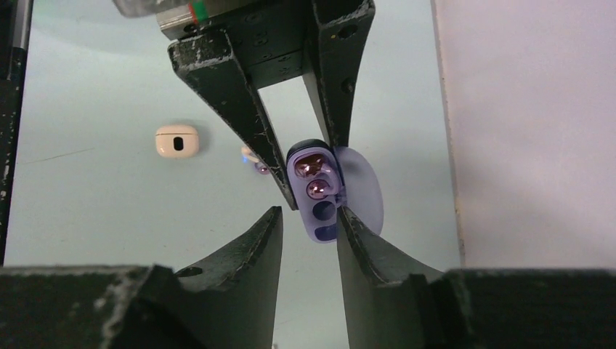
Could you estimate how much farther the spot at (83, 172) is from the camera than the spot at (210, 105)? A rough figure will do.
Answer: That's about 25cm.
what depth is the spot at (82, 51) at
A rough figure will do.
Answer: Its depth is about 40cm.
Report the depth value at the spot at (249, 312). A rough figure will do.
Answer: Its depth is about 7cm.
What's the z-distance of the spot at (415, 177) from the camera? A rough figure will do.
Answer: It's 61cm away.
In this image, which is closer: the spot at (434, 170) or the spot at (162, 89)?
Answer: I'd say the spot at (162, 89).
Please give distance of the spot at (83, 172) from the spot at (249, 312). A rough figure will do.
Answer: Best guess: 41cm.
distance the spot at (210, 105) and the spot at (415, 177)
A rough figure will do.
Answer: That's roughly 55cm.
